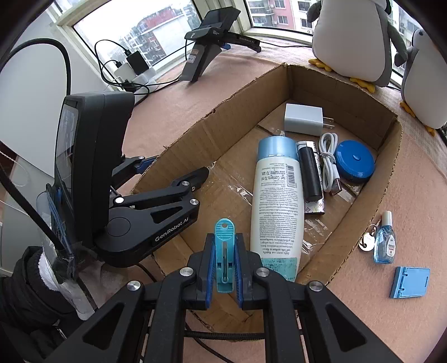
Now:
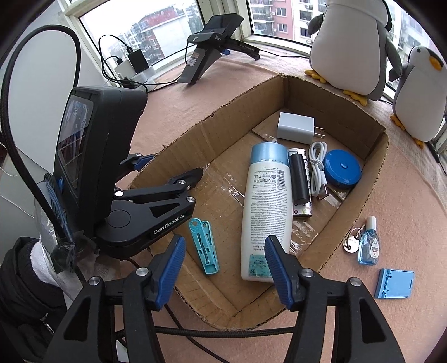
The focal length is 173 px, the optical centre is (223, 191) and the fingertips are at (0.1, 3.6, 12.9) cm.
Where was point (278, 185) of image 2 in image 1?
[287, 182]
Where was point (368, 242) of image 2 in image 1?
[384, 239]
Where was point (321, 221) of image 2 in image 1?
[334, 218]
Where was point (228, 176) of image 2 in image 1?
[235, 174]
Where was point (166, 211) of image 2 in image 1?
[168, 216]
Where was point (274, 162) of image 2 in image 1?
[282, 157]
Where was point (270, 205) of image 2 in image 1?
[279, 205]
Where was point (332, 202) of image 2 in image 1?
[346, 197]
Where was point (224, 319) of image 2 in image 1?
[232, 325]
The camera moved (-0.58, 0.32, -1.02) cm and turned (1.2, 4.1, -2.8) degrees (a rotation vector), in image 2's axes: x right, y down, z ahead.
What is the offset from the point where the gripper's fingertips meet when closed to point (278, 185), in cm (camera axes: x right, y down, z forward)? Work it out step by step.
In image 1: (287, 182)
Lens distortion: small
Without the rotation = (287, 182) rotated by (-1.2, -4.1, 2.8) degrees = (273, 189)
Parallax in x = 273 - 278 = -5 px, too small to triangulate
Estimated depth ≈ 15.6 cm
Right of the camera = (x - centre x) · depth / focal length = (278 - 223) · 15.6 / 173 = 5.0 cm
Down from the camera = (y - centre y) · depth / focal length = (185 - 191) · 15.6 / 173 = -0.5 cm
Offset = (right, down, depth) - fingertips = (5.0, -0.5, 15.6) - (0.1, 3.6, 12.9) = (4.9, -4.1, 2.7) cm
Between the fingers? no
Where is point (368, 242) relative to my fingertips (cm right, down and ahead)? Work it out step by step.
In image 1: (384, 239)
Lens distortion: too large to triangulate
Estimated depth ≈ 12.9 cm
Right of the camera ≈ 15.4 cm
Down from the camera ≈ 5.5 cm
Offset = (right, down, depth) - fingertips = (15.4, 5.5, 12.9) - (0.1, 3.6, 12.9) = (15.3, 1.9, 0.0) cm
Between the fingers? no
